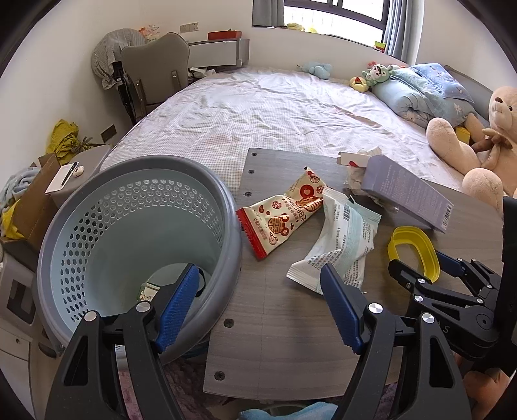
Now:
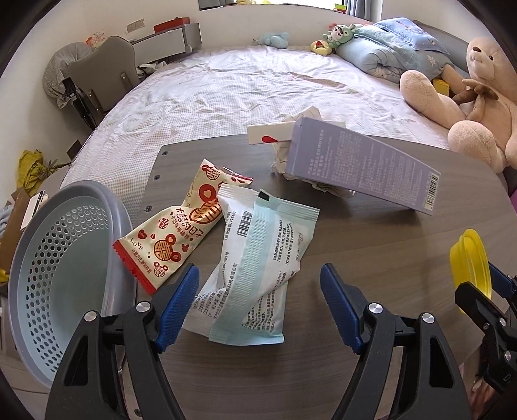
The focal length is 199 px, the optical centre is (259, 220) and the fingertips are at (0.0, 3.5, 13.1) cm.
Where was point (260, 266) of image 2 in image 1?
[356, 239]
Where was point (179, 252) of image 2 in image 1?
[288, 228]
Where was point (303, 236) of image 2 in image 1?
[374, 229]
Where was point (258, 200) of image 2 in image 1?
[348, 202]
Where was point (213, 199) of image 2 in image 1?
[311, 196]
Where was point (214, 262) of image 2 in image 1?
[309, 240]
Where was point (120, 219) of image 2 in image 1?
[229, 195]
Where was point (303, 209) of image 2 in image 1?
[372, 213]
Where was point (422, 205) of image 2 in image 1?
[439, 225]
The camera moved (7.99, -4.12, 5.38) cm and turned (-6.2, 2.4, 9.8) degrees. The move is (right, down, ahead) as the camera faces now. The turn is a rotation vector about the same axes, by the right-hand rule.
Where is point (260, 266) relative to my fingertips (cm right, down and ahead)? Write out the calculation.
In image 1: (356, 239)
Lens distortion: too large to triangulate
Depth ≈ 11.1 cm
Right of the camera = (x - centre x) * depth / focal length = (260 - 259) * 11.1 / 199 = 0.1 cm
Down from the camera = (y - centre y) * depth / focal length = (266 - 220) * 11.1 / 199 = 2.6 cm
From the fingertips = (right, down, depth) - fingertips = (0.1, 2.6, 11.1) - (0.0, 3.5, 13.1) = (0.1, -0.9, -2.0) cm
Is that point where the fingertips would close? maybe
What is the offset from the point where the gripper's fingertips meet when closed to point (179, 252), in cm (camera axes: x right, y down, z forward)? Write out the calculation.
In image 1: (288, 228)
Lens distortion: small
Without the rotation = (288, 228) rotated by (6.2, -2.4, -9.8) degrees = (279, 202)
Parallax in x = 279 - 179 = 100 px
Pixels from centre = 279 - 259 = 20 px
Depth = (focal length * move right - pixels from centre * move ahead) / parallax = (199 * 7.99 - 20 * 5.38) / 100 = (1590.01 - 107.6) / 100 = 1482.41 / 100 = 14.8 cm
Right of the camera ≈ -6.4 cm
Down from the camera ≈ 2.5 cm
From the fingertips = (right, down, depth) - fingertips = (-6.4, 2.5, 14.8) - (0.0, 3.5, 13.1) = (-6.4, -1.0, 1.7) cm
Is that point where the fingertips would close? no
